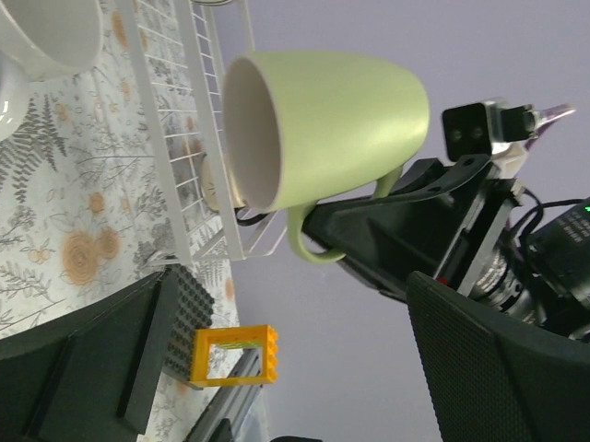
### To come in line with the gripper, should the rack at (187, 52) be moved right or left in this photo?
right

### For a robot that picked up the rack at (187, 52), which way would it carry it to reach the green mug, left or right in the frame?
right

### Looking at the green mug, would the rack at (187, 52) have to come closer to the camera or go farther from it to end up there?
closer

